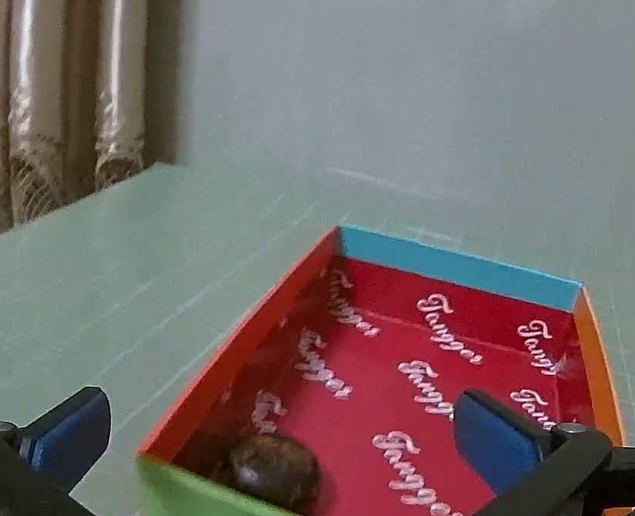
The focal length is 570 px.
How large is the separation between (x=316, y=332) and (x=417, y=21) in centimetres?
37.0

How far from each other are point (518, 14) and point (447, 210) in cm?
22.2

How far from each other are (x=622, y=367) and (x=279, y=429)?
0.822 ft

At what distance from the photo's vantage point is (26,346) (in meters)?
0.295

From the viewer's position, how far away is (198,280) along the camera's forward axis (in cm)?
39.7

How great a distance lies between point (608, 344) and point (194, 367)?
294mm

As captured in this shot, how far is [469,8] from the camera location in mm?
530

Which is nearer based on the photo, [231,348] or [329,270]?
[231,348]

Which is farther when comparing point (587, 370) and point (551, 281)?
point (551, 281)

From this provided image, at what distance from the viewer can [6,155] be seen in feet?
1.966

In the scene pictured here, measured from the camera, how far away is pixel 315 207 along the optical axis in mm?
568

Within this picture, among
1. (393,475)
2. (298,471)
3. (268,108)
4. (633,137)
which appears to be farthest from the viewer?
(268,108)

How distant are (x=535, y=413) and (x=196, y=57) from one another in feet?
1.835

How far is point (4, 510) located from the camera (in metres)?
0.068

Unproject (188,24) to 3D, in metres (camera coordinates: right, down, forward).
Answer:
(-0.156, -0.287, 0.650)

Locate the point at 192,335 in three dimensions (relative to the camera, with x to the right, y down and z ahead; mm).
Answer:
(-74, 46, 333)

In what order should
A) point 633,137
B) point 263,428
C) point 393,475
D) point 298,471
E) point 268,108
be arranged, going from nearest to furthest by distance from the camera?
point 298,471, point 393,475, point 263,428, point 633,137, point 268,108

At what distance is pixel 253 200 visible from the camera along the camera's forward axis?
0.567m

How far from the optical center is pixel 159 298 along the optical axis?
0.369m

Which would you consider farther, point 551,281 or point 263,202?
point 263,202

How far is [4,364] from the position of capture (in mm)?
277

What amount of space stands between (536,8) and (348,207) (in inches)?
11.23

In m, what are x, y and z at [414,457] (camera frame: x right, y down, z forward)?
(0.047, 0.095, 0.259)
